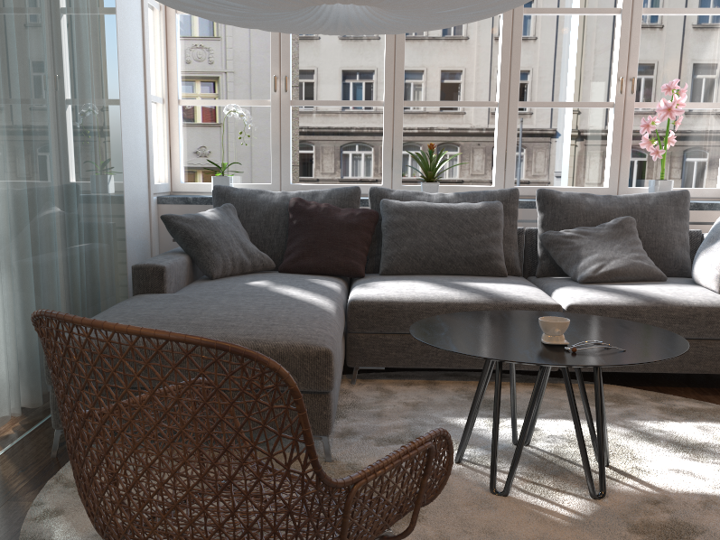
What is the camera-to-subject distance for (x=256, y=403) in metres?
1.26

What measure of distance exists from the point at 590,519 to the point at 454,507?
0.38 metres

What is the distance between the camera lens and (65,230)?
3296mm

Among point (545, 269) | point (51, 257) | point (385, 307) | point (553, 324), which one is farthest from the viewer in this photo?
point (545, 269)

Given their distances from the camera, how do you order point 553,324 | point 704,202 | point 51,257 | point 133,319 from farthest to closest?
1. point 704,202
2. point 51,257
3. point 133,319
4. point 553,324

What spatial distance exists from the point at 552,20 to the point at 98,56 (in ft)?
183

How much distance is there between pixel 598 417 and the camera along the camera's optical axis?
243 cm

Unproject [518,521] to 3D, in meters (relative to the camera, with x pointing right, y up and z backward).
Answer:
(0.44, -0.70, -2.20)

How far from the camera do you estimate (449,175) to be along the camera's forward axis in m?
58.6

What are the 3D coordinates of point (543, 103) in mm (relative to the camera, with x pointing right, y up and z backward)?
(1100, 995, -4938)

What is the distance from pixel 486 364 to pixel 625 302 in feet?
4.28

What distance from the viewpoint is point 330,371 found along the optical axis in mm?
2586

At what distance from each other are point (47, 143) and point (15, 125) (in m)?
0.28

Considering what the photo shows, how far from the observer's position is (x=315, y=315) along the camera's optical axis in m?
3.02

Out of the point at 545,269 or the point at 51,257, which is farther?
the point at 545,269

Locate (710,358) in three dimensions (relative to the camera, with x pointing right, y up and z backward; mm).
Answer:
(1545, -390, -3550)

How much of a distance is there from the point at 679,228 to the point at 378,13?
242cm

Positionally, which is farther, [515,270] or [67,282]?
[515,270]

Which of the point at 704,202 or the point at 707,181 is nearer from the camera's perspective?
the point at 704,202

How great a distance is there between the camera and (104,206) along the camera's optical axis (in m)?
3.78

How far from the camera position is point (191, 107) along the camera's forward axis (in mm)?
61910

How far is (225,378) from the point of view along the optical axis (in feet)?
4.11

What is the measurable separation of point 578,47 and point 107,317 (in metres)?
54.0
